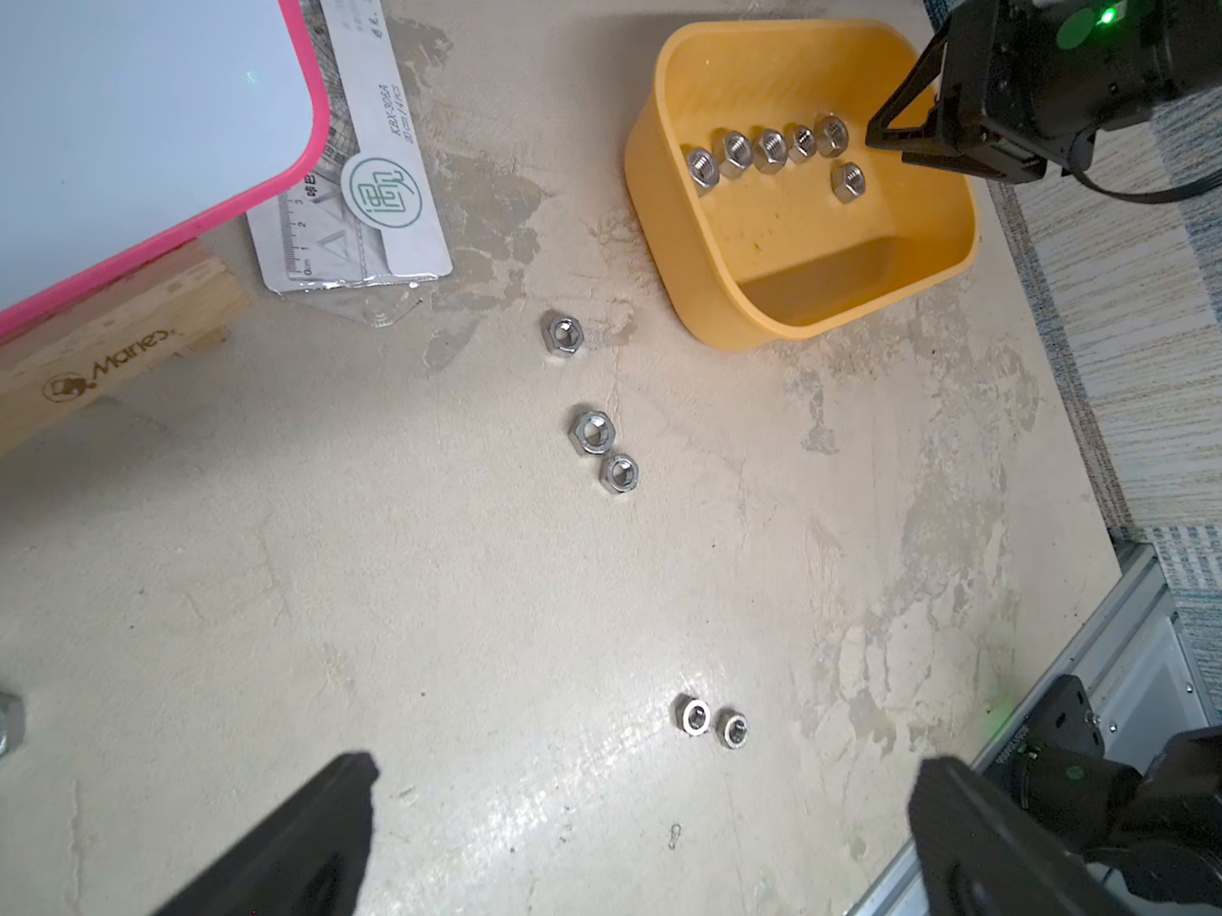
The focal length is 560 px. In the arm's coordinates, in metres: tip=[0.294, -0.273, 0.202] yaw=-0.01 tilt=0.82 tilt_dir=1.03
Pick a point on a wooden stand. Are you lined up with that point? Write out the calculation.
Wooden stand: pixel (161, 312)
Where the gripper would land if lowered vertically: (461, 669)
Error right in the image ~ -0.107 m
Error up in the image ~ 0.110 m
Image right, in the arm's axes = (cos(yaw), sin(yaw)) = (cos(-0.01), sin(-0.01)) = (1.000, -0.010)
Image up, in the arm's axes = (-sin(yaw), cos(yaw)) = (0.010, 1.000)
Move = error right * image right + error up * image up = -0.107 * (1.000, -0.010) + 0.110 * (0.010, 1.000) = (-0.106, 0.111) m
Goal = tip + move = (0.294, -0.273) + (-0.106, 0.111) = (0.188, -0.162) m
Length of the move = sqrt((-0.106)**2 + 0.111**2) = 0.153 m
Lined up (within 0.02 m)? 0.153 >= 0.02, so no
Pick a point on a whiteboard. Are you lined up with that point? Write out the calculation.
Whiteboard: pixel (94, 112)
Where the gripper would land if lowered vertically: (461, 669)
Error right in the image ~ -0.119 m
Error up in the image ~ 0.148 m
Image right, in the arm's axes = (cos(yaw), sin(yaw)) = (cos(-0.01), sin(-0.01)) = (1.000, -0.010)
Image up, in the arm's axes = (-sin(yaw), cos(yaw)) = (0.010, 1.000)
Move = error right * image right + error up * image up = -0.119 * (1.000, -0.010) + 0.148 * (0.010, 1.000) = (-0.118, 0.149) m
Goal = tip + move = (0.294, -0.273) + (-0.118, 0.149) = (0.176, -0.124) m
Length of the move = sqrt((-0.118)**2 + 0.149**2) = 0.190 m
Lined up (within 0.02 m)? 0.190 >= 0.02, so no
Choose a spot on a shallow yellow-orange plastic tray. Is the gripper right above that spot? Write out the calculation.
Shallow yellow-orange plastic tray: pixel (776, 262)
Where the gripper would land if lowered vertically: (461, 669)
Error right in the image ~ 0.183 m
Error up in the image ~ 0.232 m
Image right, in the arm's axes = (cos(yaw), sin(yaw)) = (cos(-0.01), sin(-0.01)) = (1.000, -0.010)
Image up, in the arm's axes = (-sin(yaw), cos(yaw)) = (0.010, 1.000)
Move = error right * image right + error up * image up = 0.183 * (1.000, -0.010) + 0.232 * (0.010, 1.000) = (0.185, 0.230) m
Goal = tip + move = (0.294, -0.273) + (0.185, 0.230) = (0.479, -0.043) m
Length of the move = sqrt(0.185**2 + 0.230**2) = 0.295 m
Lined up (within 0.02 m)? 0.295 >= 0.02, so no
